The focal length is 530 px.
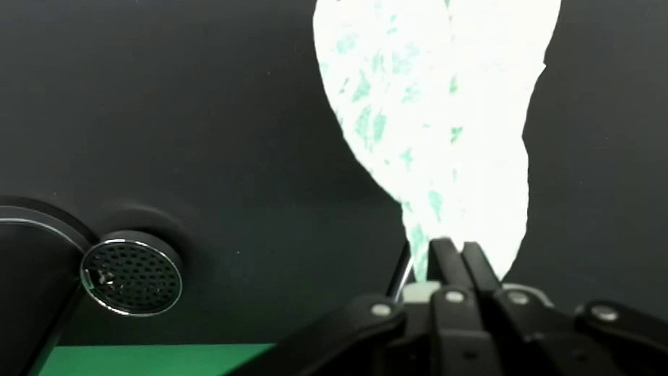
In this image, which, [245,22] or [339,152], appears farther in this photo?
[339,152]

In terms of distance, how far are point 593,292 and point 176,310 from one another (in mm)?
446

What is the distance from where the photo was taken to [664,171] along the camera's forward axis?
47.9 cm

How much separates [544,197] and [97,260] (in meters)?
0.414

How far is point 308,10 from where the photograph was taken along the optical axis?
0.407 metres

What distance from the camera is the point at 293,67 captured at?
0.428 m

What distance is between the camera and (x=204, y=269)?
533 mm

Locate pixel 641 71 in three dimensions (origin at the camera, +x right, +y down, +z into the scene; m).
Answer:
(0.254, -0.096, 0.431)

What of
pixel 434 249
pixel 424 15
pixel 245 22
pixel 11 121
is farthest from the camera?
pixel 11 121

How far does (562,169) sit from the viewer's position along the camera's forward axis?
47.7 centimetres

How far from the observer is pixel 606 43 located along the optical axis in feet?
1.375

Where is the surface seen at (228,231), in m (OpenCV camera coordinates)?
(-0.100, 0.041, 0.510)

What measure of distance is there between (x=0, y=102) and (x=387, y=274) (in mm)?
370

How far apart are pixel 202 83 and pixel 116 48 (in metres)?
0.067

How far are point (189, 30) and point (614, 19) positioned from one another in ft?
1.072

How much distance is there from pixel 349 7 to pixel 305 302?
39.7cm

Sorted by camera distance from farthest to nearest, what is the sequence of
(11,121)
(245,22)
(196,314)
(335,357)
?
(196,314), (11,121), (245,22), (335,357)

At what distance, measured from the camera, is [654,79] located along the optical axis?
43.4 centimetres

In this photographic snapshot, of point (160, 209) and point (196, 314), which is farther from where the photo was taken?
point (196, 314)

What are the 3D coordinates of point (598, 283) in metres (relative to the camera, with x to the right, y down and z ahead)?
(0.283, 0.103, 0.550)

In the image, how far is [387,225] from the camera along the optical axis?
0.507 metres

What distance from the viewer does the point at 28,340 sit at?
0.413m

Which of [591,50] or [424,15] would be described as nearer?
[424,15]
